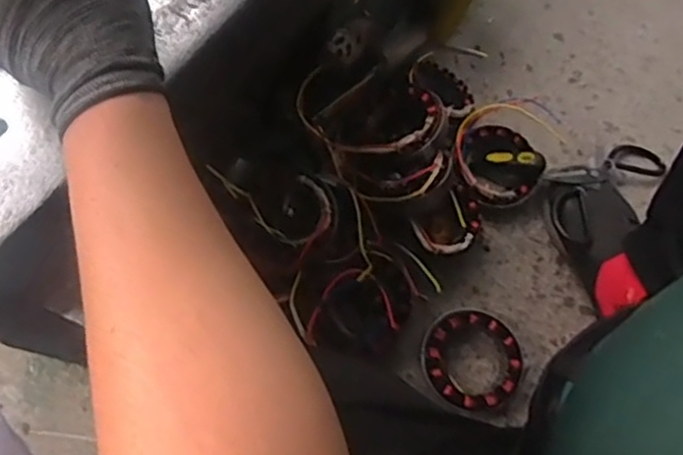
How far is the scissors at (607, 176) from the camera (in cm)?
86.2
